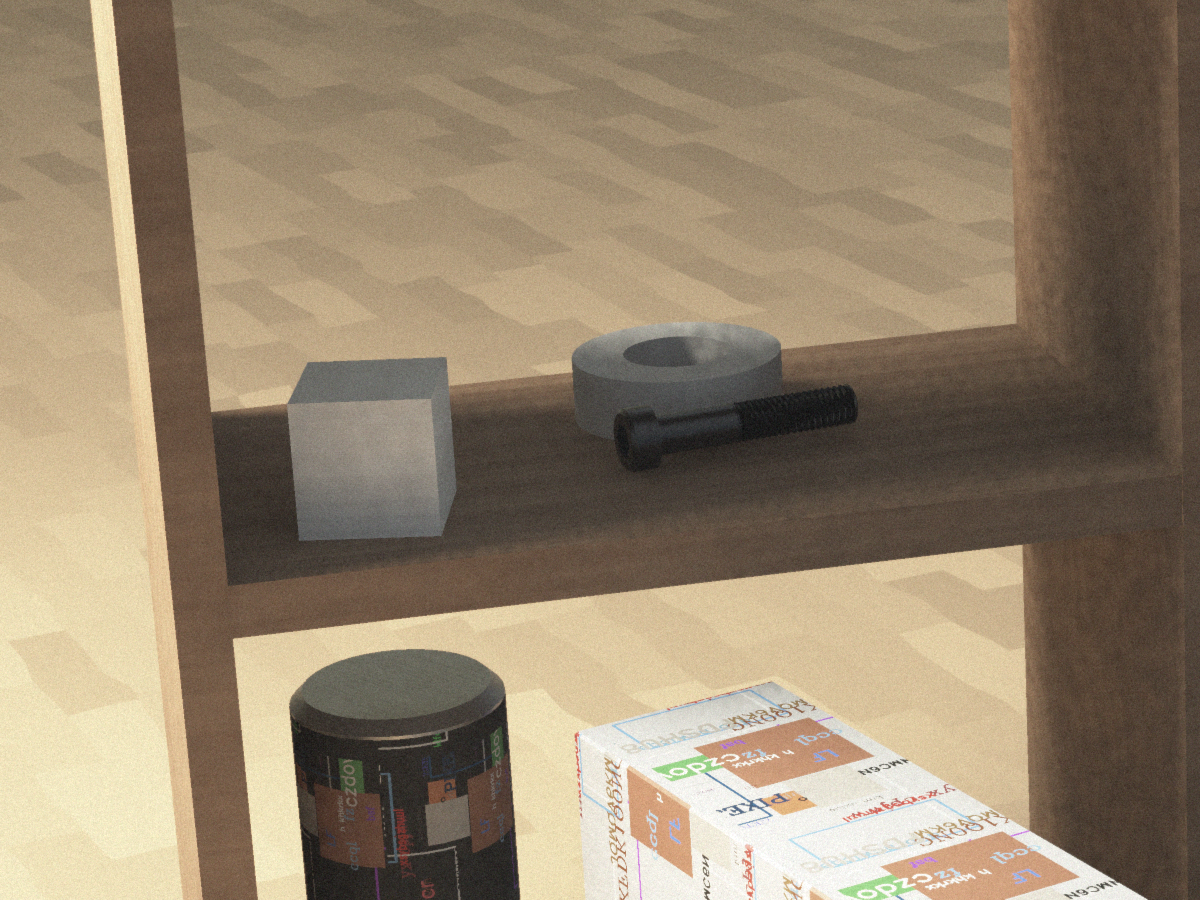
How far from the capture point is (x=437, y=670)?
1144 mm

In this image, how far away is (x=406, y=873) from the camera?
1119mm

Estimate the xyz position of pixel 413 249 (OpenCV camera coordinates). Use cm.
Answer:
(-10.9, -11.7, 217.3)

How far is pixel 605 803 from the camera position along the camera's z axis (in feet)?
3.204

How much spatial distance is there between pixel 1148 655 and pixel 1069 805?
4.60 inches

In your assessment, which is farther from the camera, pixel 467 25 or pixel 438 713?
pixel 467 25

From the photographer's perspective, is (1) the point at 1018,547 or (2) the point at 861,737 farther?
(1) the point at 1018,547

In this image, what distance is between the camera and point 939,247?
2108mm

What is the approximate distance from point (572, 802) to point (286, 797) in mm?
110

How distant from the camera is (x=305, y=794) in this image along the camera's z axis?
112.9cm

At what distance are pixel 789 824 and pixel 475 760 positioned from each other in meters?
0.217

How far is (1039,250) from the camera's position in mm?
1155

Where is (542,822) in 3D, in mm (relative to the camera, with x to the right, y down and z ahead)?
(-21, 137, 1370)

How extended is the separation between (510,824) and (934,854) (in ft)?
0.880

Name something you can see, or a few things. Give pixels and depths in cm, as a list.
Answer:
- block (372,449): 101.9 cm

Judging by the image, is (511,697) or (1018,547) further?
(1018,547)

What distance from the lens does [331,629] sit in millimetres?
1577

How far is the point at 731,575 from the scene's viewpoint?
102.3 centimetres
